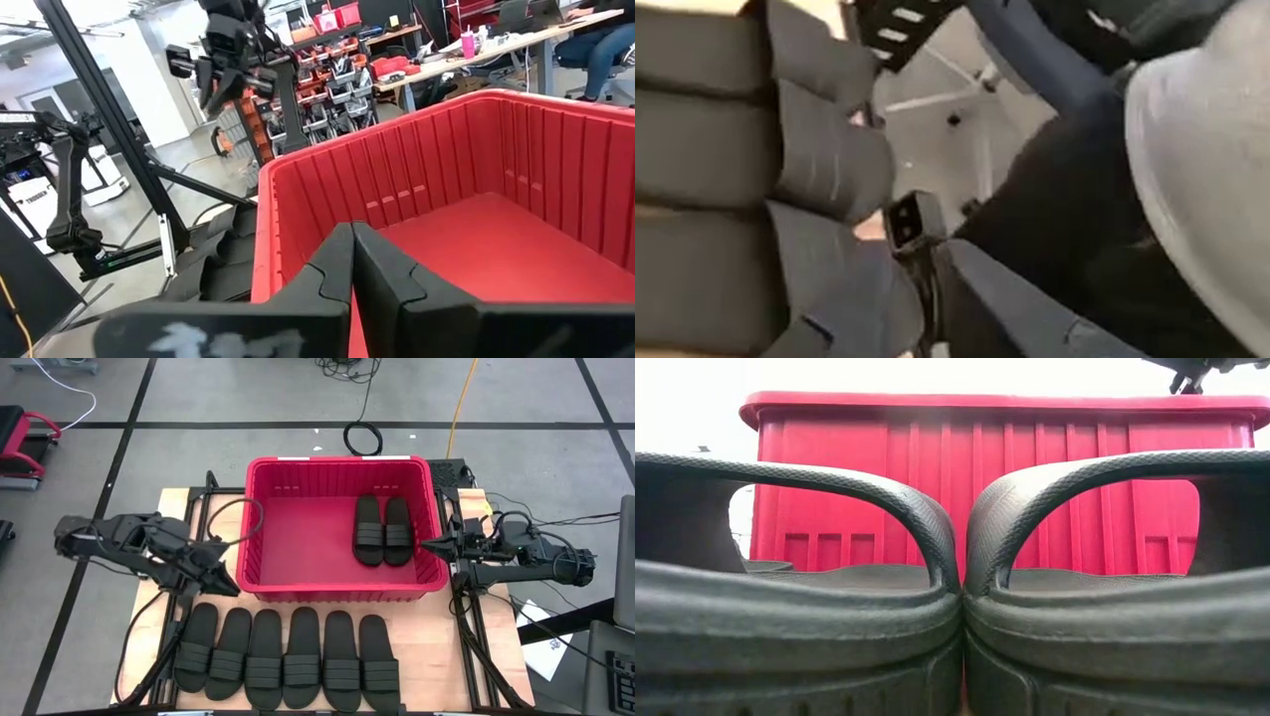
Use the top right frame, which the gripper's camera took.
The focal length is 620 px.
**Question:** Does pixel column 858, row 248 lie farther from the camera than pixel column 972, row 191? (Y/N)
**Answer:** N.

**Question:** depth from camera for pixel column 1041, row 75
**Answer:** Approximately 144.2 cm.

**Question:** Depth of pixel column 773, row 61 from the viewer?
**Answer:** Approximately 49.6 cm.

**Question:** Find the depth of pixel column 810, row 164.
**Answer:** Approximately 45.5 cm.

**Question:** So how far away from us is pixel column 1046, row 40 in this picture?
**Answer:** Approximately 145.4 cm.

**Question:** Distance of pixel column 1259, row 101 from the lens?
**Answer:** Approximately 57.1 cm.

**Question:** How far from pixel column 1046, row 40 is pixel column 858, row 248?
**Answer:** Approximately 109.6 cm.

**Question:** How far is it from pixel column 972, row 191 over to pixel column 1259, row 101?
**Answer:** Approximately 110.0 cm.

